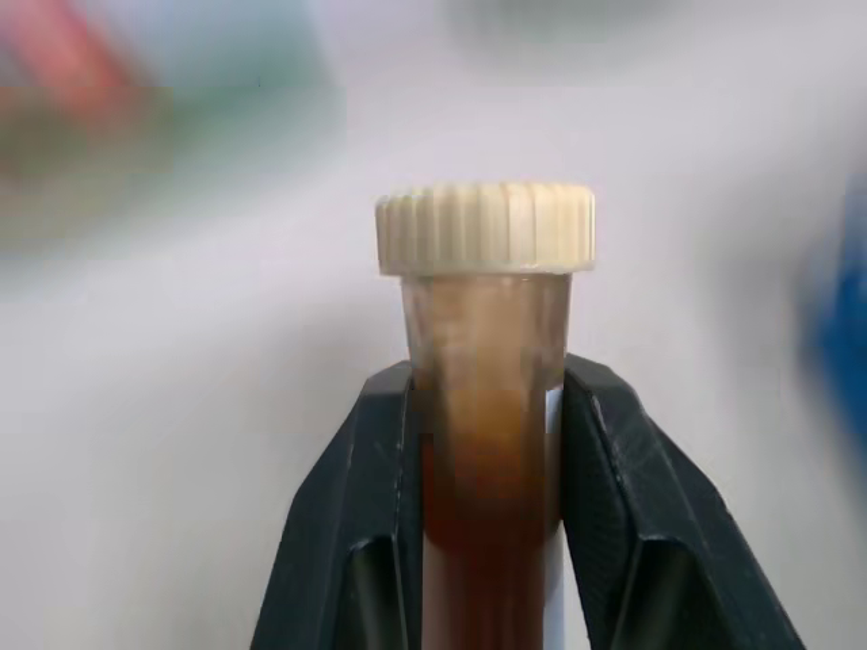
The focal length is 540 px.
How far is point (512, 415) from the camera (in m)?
0.075
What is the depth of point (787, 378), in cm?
15.8
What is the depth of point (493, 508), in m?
0.076
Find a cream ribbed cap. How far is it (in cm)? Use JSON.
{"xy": [484, 229], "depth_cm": 7.1}
